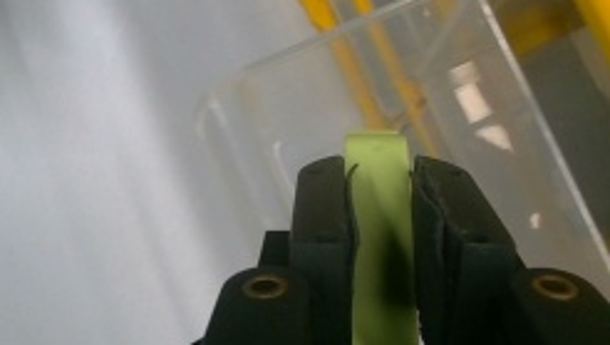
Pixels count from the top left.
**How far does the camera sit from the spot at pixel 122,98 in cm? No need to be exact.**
43 cm

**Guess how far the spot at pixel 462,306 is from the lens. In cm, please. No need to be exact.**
8 cm

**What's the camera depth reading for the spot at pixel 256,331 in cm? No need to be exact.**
6 cm

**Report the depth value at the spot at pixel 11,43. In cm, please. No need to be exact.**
43 cm

